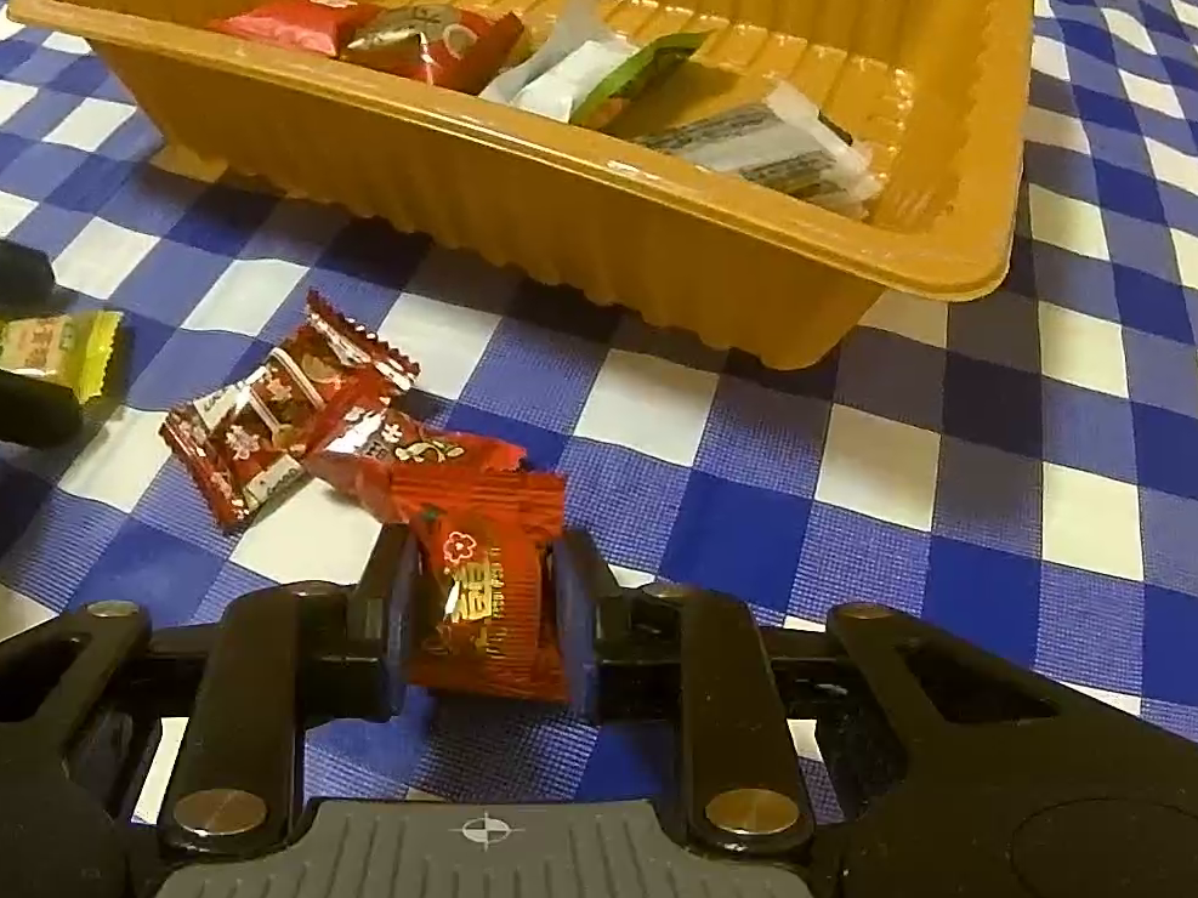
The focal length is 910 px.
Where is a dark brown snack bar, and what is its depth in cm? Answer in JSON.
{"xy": [270, 428], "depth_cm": 19.2}
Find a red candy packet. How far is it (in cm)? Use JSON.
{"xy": [488, 586], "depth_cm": 13.5}
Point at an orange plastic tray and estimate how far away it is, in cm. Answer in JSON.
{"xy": [949, 222], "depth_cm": 14.5}
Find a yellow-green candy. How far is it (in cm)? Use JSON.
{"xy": [45, 344], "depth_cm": 21.4}
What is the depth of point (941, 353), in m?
0.207
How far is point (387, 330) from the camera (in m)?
0.222
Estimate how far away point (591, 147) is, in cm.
16.1
